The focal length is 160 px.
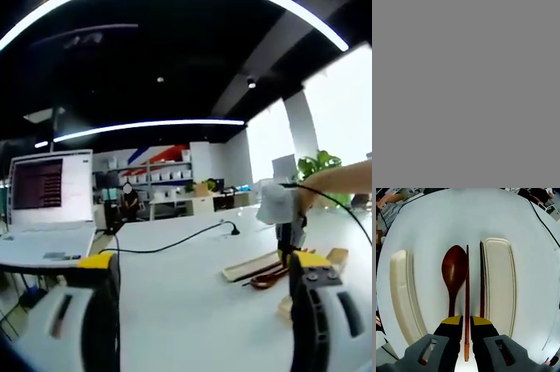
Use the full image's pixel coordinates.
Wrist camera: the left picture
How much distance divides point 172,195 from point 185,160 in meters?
2.205

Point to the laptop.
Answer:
(43, 205)

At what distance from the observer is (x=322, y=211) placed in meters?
0.612

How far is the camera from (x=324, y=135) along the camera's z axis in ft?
5.733

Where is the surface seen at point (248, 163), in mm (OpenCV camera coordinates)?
(1694, -605, 4176)

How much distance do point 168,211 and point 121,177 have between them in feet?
5.939

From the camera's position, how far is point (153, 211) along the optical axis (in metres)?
3.203

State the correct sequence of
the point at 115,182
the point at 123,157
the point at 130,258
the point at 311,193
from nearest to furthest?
1. the point at 311,193
2. the point at 130,258
3. the point at 115,182
4. the point at 123,157

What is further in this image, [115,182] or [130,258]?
[115,182]

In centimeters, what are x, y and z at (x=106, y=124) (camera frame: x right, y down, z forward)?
(-209.8, -153.9, 358.8)

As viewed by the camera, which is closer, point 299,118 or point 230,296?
point 230,296

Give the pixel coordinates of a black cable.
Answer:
(177, 242)

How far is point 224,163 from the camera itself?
207.65 inches

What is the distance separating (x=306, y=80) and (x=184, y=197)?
10.305 ft

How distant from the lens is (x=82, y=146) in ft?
14.418

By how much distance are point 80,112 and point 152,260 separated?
12.286 feet

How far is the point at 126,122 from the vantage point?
3483 mm

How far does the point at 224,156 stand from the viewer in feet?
17.461

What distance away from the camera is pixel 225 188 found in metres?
3.218
